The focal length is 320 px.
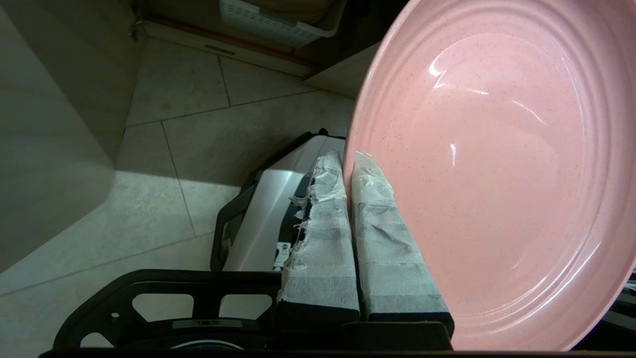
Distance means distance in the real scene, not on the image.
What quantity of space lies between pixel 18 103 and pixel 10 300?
2.408ft

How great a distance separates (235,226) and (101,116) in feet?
1.109

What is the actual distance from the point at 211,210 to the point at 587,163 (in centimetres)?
87.3

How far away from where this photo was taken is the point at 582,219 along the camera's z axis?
183mm

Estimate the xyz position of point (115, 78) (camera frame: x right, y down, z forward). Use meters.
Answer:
(-0.388, -0.200, 0.609)

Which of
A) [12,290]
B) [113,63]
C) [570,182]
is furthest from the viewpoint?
[12,290]

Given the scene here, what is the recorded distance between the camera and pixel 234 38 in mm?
795

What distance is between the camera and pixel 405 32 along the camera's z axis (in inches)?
4.95

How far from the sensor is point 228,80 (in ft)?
2.920

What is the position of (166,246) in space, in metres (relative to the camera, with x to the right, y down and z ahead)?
(-0.422, 0.173, 0.891)

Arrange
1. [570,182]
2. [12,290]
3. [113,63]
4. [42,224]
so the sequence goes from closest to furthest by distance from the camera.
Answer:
1. [570,182]
2. [42,224]
3. [113,63]
4. [12,290]

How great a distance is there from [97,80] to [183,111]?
1.127ft

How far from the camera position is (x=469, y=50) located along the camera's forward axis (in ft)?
0.482

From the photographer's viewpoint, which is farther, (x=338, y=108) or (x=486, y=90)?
(x=338, y=108)

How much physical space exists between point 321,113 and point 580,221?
85.2 cm

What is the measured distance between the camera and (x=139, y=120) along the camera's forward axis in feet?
2.726

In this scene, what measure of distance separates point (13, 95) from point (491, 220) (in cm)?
44.1

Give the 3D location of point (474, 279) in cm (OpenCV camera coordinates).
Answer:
(8.2, 5.0, 17.1)

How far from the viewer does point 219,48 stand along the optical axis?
796 millimetres

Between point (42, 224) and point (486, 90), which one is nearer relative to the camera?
point (486, 90)

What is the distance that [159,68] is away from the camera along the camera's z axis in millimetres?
831

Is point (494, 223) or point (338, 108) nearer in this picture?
point (494, 223)

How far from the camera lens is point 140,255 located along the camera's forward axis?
87.1 centimetres
